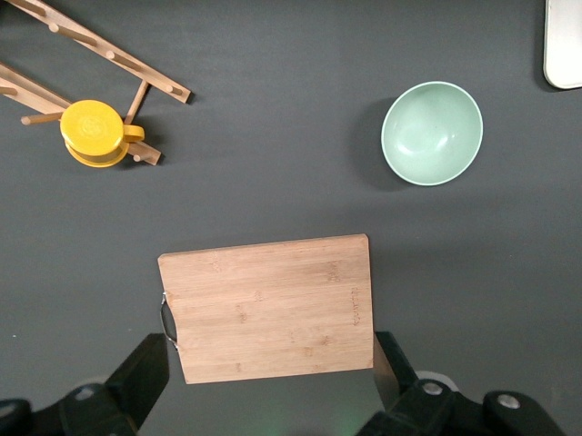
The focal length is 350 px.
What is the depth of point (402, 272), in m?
0.572
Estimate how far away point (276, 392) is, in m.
0.630
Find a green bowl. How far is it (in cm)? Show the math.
Position in the image: (433, 124)
Edges: (431, 82), (431, 184)
Span in pixels = 184 - 82 = 102 px
True span ≈ 13.6 cm
Distance from the camera = focal length × true span / span in pixels = 350 × 13.6 / 102 = 46.7 cm
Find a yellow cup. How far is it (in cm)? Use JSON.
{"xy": [94, 131], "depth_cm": 41.3}
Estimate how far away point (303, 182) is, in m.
0.535
